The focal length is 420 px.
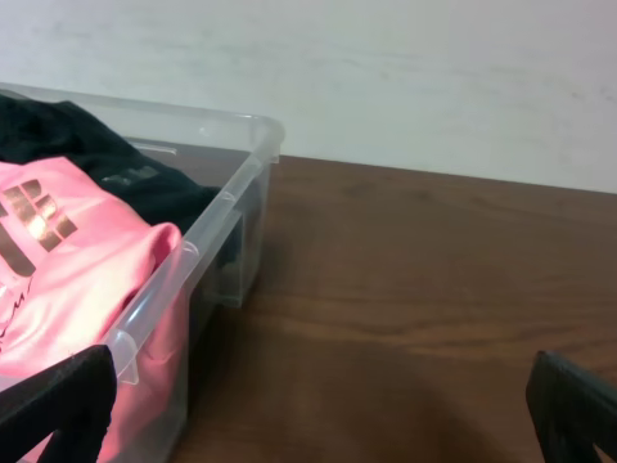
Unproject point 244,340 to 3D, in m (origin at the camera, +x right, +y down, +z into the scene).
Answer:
(-0.049, 0.083, 0.322)

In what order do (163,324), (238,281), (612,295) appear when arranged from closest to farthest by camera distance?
1. (163,324)
2. (238,281)
3. (612,295)

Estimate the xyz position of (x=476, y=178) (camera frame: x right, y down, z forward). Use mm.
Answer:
(247, -78, 603)

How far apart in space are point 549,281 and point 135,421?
39.3 cm

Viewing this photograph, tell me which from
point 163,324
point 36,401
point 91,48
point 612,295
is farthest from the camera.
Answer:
point 91,48

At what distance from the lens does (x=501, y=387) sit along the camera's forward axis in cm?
30.0

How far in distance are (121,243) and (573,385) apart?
0.177 metres

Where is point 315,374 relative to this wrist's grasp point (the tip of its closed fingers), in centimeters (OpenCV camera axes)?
(0.3, 6.9, 20.5)

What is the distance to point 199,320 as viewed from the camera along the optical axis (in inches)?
12.43

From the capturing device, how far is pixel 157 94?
599 millimetres

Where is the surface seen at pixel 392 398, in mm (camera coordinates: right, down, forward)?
(59, 115, 287)

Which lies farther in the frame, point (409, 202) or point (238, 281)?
point (409, 202)

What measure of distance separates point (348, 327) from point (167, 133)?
8.81 inches

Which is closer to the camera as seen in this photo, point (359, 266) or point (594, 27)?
point (359, 266)

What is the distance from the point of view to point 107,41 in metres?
0.568

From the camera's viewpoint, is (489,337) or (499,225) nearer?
(489,337)

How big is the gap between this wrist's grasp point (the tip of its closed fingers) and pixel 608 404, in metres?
0.055

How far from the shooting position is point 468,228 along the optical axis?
483 mm

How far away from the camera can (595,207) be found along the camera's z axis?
551 mm

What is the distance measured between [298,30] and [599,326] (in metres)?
0.467

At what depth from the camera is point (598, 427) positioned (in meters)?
0.071

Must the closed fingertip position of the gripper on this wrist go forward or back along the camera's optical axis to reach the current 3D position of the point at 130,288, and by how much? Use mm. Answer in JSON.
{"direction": "forward", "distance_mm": 78}

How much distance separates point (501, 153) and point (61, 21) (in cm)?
62.9

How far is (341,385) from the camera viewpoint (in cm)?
29.4

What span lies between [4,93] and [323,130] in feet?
1.209

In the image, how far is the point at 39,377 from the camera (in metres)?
0.077

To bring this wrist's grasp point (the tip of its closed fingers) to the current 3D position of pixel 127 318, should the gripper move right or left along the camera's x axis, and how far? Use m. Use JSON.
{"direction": "left", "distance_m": 0.069}
